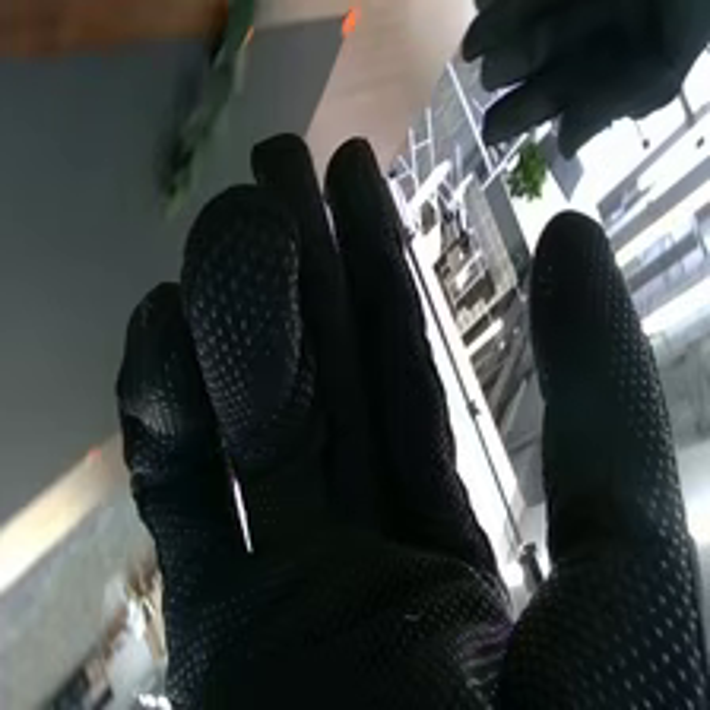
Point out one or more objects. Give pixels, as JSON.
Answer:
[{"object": "green sprig", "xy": [207, 115]}]

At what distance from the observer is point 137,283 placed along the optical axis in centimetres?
22.7

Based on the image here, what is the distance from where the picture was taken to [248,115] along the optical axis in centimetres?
21.5
